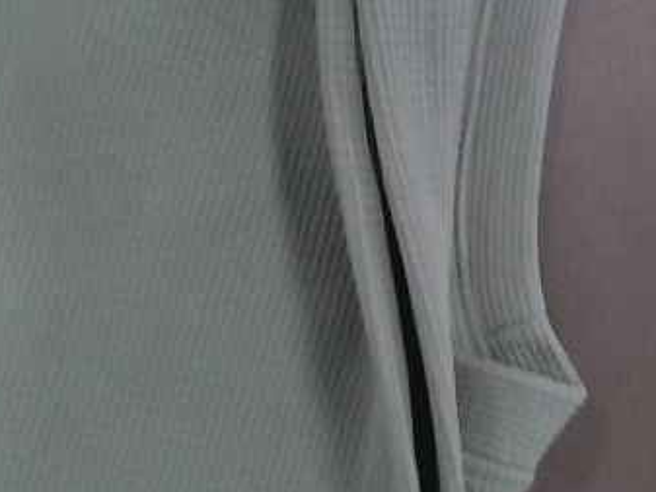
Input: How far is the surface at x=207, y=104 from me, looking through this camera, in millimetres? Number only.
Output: 183
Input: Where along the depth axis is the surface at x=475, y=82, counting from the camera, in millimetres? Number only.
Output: 187
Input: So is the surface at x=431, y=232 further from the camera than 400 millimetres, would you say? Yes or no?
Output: No.
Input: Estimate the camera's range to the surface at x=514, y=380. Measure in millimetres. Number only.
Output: 176
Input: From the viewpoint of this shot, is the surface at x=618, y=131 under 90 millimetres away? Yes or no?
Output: No.
